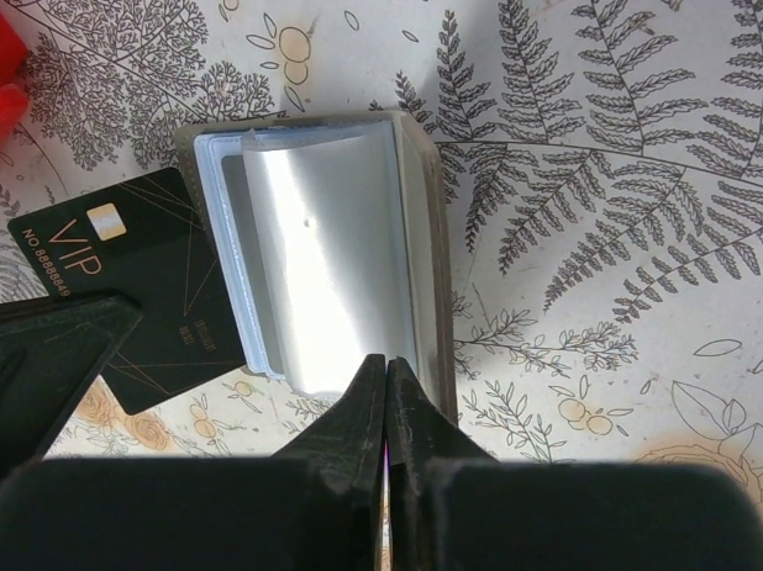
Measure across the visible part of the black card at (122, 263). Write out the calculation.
True span ≈ 8.1 cm
Edge pixels: (91, 193), (179, 392)
Span in pixels = √((179 − 91)² + (392 − 193)²) = 218 px
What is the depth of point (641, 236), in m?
0.151
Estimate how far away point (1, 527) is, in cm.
3.1
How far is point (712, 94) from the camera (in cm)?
13.0
